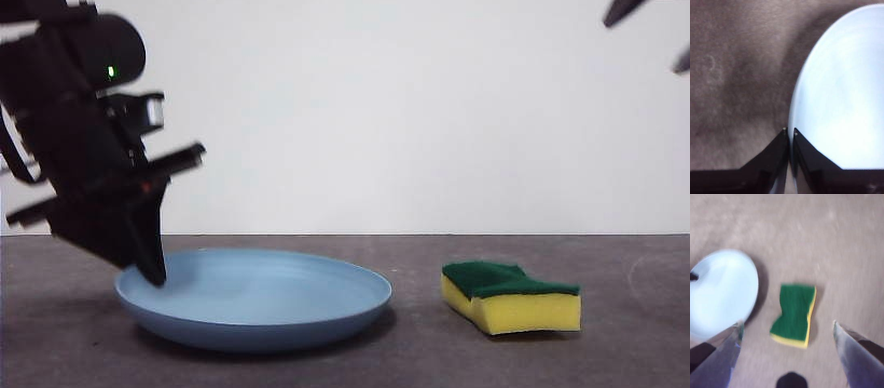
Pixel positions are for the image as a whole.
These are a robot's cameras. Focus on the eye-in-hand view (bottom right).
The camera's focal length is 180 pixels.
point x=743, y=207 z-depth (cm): 52.8
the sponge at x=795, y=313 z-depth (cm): 31.1
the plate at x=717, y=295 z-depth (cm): 42.4
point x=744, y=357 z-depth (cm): 8.3
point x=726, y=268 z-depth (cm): 44.6
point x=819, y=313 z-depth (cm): 33.0
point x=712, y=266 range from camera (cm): 46.3
